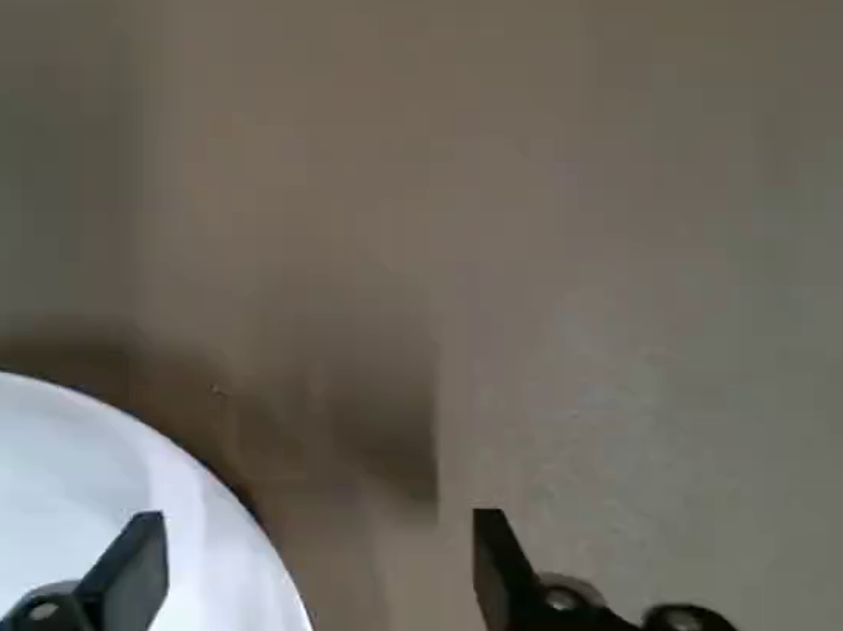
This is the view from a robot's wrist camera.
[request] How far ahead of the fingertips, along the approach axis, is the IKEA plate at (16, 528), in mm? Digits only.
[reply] 6
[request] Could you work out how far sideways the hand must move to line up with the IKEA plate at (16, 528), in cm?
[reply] left by 9
